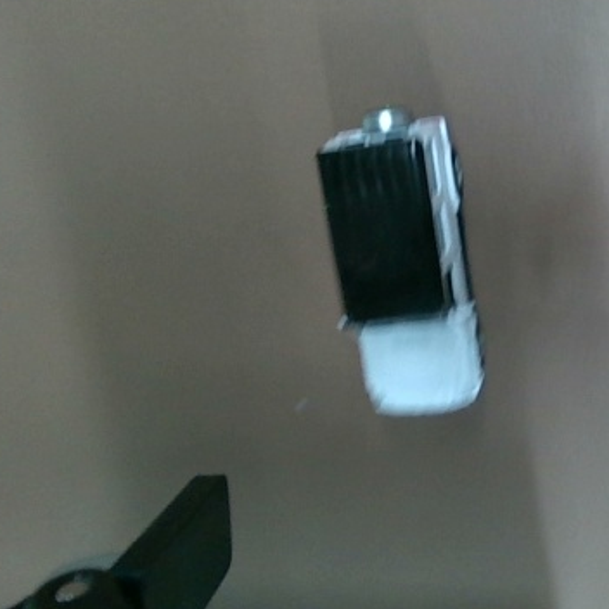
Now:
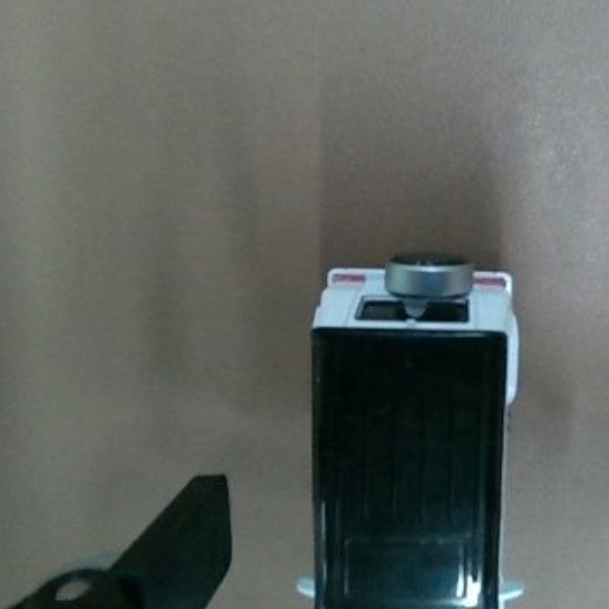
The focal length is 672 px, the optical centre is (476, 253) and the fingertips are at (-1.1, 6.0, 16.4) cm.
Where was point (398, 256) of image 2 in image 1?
[371, 111]
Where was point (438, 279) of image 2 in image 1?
[390, 117]
